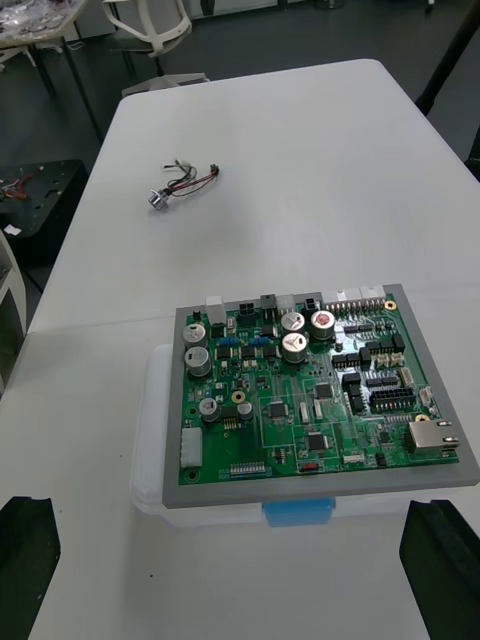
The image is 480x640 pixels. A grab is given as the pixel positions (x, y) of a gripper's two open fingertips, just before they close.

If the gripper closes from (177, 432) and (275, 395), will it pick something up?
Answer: No

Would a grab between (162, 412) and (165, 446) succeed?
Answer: No

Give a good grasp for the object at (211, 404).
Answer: [[179, 401], [278, 426]]

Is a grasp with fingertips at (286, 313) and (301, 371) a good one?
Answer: Yes

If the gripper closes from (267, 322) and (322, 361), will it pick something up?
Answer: Yes

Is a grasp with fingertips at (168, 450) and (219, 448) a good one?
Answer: Yes

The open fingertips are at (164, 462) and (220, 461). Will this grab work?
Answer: Yes

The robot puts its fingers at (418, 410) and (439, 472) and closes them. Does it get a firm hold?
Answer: Yes

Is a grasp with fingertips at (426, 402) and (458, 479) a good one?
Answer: Yes

